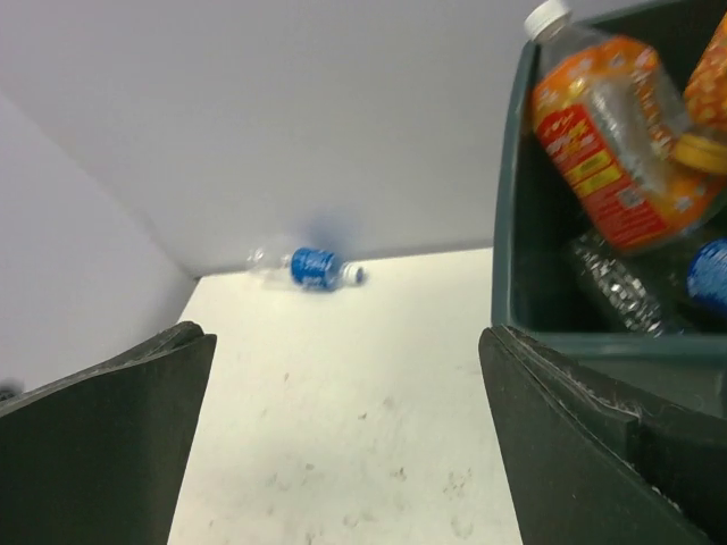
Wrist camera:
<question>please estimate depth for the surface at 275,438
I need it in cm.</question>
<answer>Roughly 67.2cm</answer>
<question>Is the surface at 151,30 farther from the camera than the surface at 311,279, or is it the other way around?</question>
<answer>The surface at 311,279</answer>
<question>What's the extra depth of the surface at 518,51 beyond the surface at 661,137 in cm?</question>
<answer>Roughly 19.7cm</answer>
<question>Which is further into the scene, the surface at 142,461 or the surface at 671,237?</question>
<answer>The surface at 671,237</answer>
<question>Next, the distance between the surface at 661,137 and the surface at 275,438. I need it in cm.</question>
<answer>Roughly 56.7cm</answer>
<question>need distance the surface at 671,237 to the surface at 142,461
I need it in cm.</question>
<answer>Roughly 34.8cm</answer>
